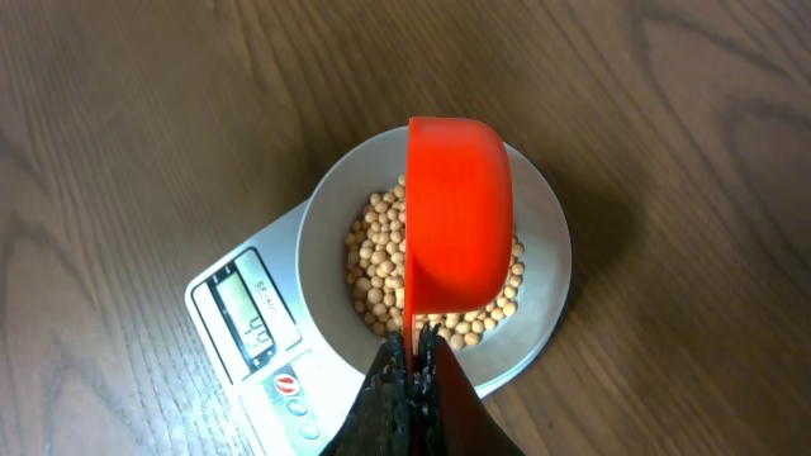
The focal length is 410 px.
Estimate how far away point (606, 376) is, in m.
0.235
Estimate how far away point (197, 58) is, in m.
0.321
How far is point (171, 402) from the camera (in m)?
0.266
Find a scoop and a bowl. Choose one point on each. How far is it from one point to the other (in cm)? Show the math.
Scoop: at (458, 166), depth ≈ 9.6 cm
Bowl: at (364, 172), depth ≈ 20.6 cm
Difference across the image ≈ 3.4 cm
Depth difference = 20.6 - 9.6 = 11.0 cm
Total distance = √(difference across the image² + depth difference²) = √(3.4² + 11.0²) = 11.5 cm
